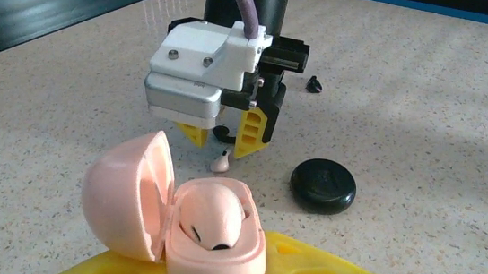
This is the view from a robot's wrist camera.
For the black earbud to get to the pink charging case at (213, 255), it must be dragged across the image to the left.
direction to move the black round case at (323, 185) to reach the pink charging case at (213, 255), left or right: left
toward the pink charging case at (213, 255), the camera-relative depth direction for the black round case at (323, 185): closer
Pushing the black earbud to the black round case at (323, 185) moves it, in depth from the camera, closer
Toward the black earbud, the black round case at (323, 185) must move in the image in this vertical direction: up.
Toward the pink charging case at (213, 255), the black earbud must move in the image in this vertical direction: down.
